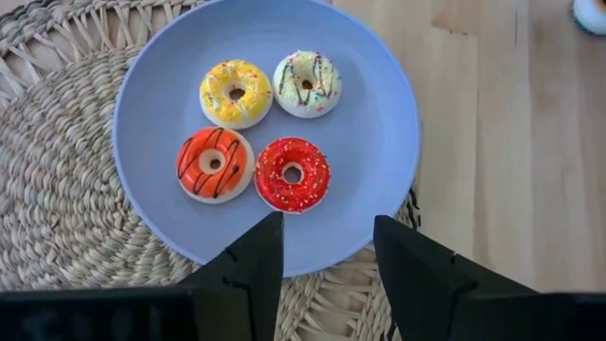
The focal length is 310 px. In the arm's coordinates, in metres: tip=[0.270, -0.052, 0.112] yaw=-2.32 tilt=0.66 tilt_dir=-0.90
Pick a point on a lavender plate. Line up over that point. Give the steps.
Lavender plate: at (380, 123)
Where the gripper would land: (307, 245)
Offset right in the picture ≈ 0.053 m
Offset up in the picture ≈ 0.087 m
Picture right, in the arm's axes = (cos(yaw), sin(yaw)) = (cos(-2.32), sin(-2.32)) = (-0.681, -0.732)
Picture up, in the arm's axes = (-sin(yaw), cos(yaw)) = (0.732, -0.681)
Move = offset right * picture right + offset up * picture up = 0.053 * (-0.681, -0.732) + 0.087 * (0.732, -0.681) = (0.028, -0.098) m
Target = tip + move = (0.270, -0.052) + (0.028, -0.098) = (0.298, -0.150) m
Distance to move = sqrt(0.028^2 + (-0.098)^2) = 0.102 m
Lined up before the move (within 0.02 m)? 0.102 >= 0.02, so no
